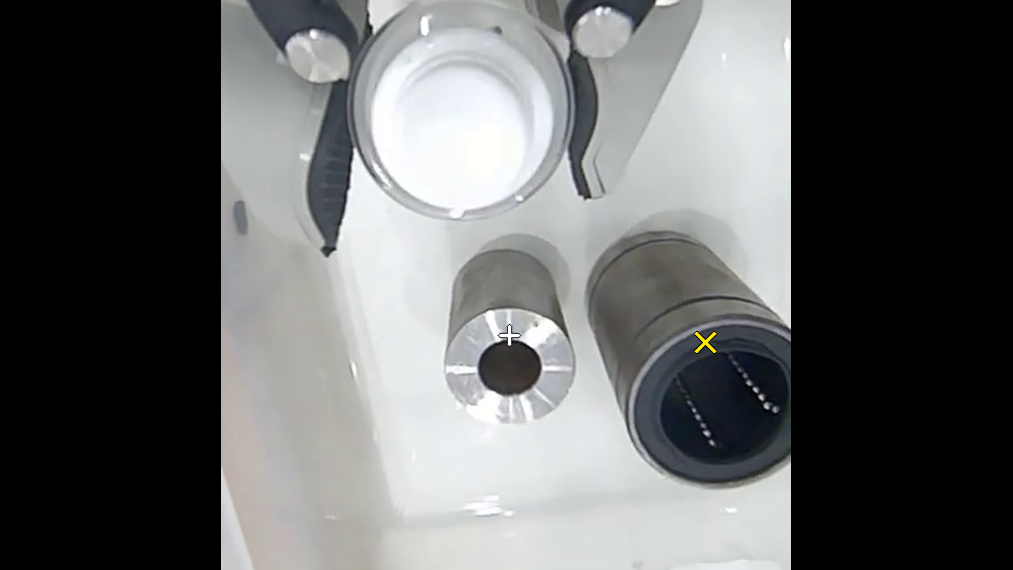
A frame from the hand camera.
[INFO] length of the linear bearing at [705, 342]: 8 cm
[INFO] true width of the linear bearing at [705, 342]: 5 cm
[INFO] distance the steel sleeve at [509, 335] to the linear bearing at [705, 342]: 5 cm
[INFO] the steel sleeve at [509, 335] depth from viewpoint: 18 cm
